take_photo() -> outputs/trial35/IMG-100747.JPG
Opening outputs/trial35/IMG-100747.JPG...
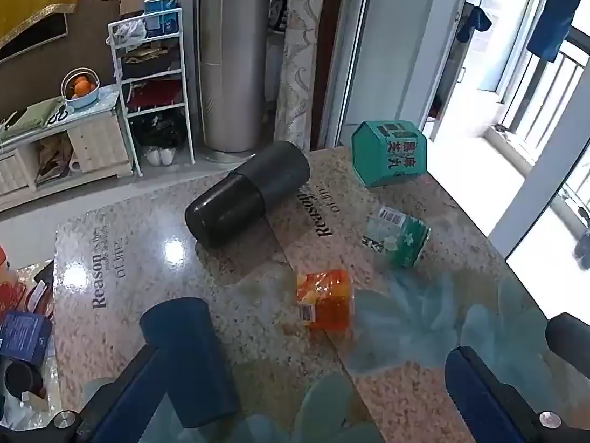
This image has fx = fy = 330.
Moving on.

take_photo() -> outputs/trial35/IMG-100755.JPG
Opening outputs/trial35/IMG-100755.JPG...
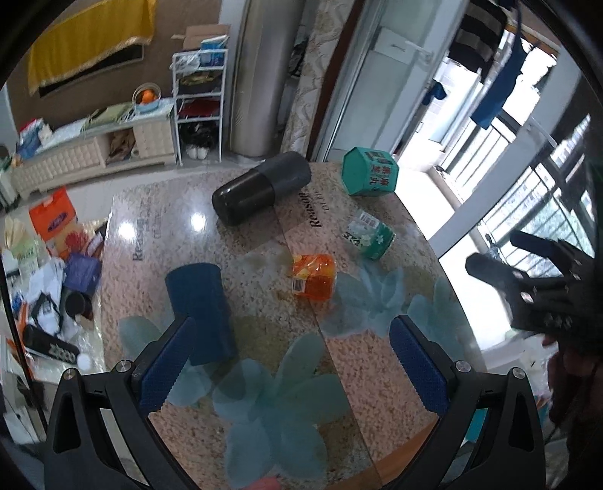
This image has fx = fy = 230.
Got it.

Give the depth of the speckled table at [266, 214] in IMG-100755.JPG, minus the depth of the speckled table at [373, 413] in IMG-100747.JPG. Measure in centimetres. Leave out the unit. 9.3
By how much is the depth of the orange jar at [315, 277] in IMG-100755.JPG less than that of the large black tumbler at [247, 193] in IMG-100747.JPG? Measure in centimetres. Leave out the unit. 10.6
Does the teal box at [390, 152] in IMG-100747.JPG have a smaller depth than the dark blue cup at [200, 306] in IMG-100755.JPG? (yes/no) no
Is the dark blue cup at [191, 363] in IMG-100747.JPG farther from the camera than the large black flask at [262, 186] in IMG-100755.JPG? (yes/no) no
